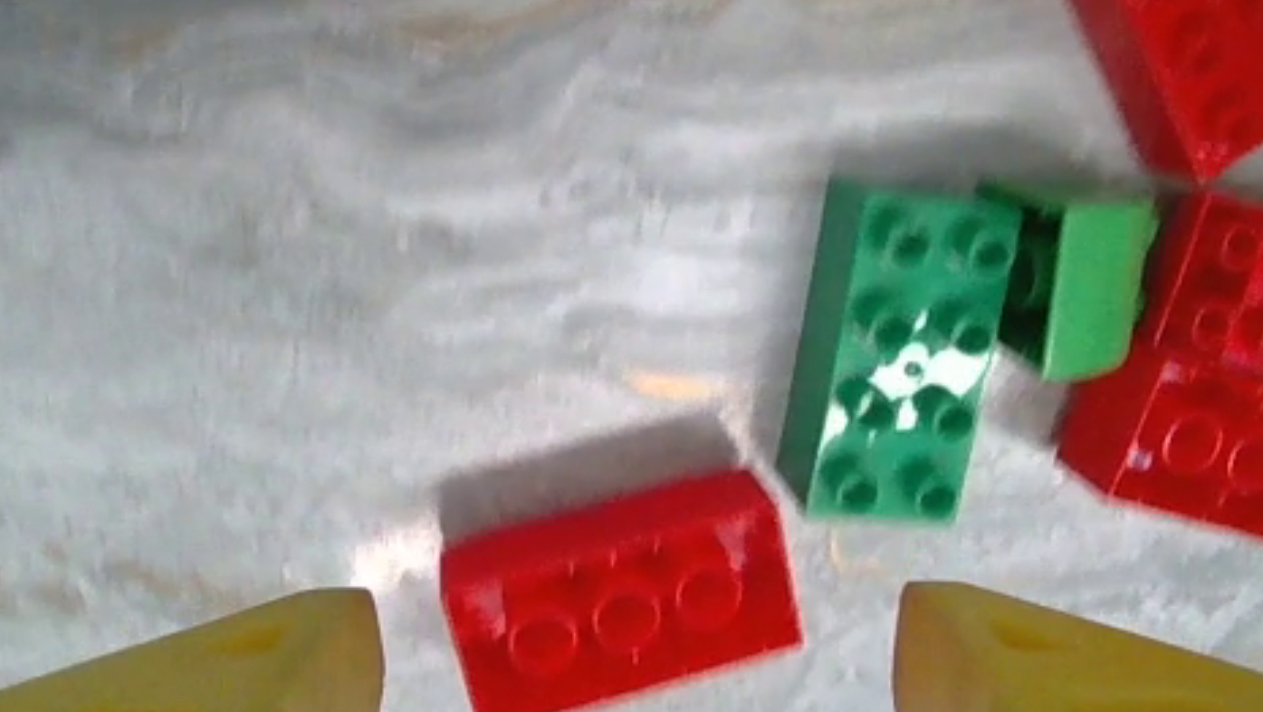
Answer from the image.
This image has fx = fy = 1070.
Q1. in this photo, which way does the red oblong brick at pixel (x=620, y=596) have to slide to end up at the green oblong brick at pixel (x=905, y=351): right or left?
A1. right

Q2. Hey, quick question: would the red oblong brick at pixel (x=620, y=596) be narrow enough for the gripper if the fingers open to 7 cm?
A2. yes

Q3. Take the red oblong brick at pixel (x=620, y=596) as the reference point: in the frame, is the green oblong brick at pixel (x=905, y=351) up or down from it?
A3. up

